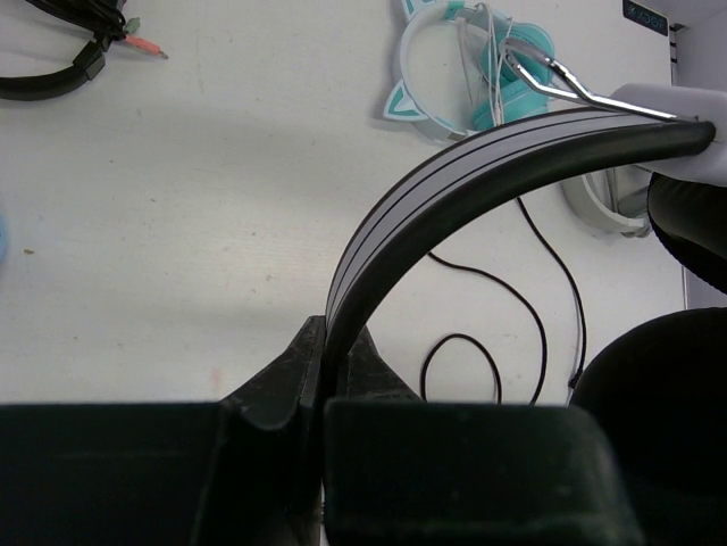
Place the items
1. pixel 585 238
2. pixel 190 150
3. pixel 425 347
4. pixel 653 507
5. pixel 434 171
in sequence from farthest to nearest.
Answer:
pixel 585 238 > pixel 425 347 > pixel 190 150 > pixel 653 507 > pixel 434 171

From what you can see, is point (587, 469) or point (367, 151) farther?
point (367, 151)

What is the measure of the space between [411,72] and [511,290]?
0.952ft

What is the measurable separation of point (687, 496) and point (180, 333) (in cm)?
37.3

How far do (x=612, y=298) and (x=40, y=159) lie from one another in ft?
2.267

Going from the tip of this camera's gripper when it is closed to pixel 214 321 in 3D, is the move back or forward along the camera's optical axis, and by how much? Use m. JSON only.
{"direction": "forward", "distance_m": 0.266}

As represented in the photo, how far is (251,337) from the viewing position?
0.428m

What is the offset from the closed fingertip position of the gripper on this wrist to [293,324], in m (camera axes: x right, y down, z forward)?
(-0.056, 0.030, 0.295)

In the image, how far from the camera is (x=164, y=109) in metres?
0.414

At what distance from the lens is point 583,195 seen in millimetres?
574

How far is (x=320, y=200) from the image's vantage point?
467 mm

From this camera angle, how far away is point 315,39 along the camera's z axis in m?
0.481

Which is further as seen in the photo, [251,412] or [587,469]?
[251,412]

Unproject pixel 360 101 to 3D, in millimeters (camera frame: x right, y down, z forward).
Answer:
(6, -195, 496)

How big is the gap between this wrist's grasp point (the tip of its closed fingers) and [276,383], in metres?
0.061

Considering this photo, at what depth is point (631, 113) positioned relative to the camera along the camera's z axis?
0.306ft

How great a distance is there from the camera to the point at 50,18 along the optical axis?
38.1 cm

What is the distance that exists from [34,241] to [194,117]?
176mm

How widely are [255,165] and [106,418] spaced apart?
17.09 inches

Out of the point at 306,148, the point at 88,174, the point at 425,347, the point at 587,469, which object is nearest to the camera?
the point at 587,469

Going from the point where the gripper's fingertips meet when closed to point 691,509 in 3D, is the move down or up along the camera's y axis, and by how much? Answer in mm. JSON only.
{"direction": "down", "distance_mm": 55}

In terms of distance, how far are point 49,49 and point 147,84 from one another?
78 mm

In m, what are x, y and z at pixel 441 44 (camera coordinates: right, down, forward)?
(0.106, -0.286, 0.546)

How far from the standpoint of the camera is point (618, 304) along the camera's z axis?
628mm

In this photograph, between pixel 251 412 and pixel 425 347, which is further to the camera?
pixel 425 347

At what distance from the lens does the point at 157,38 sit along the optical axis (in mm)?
417

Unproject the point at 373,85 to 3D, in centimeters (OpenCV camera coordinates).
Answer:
(2.1, -21.7, 50.4)
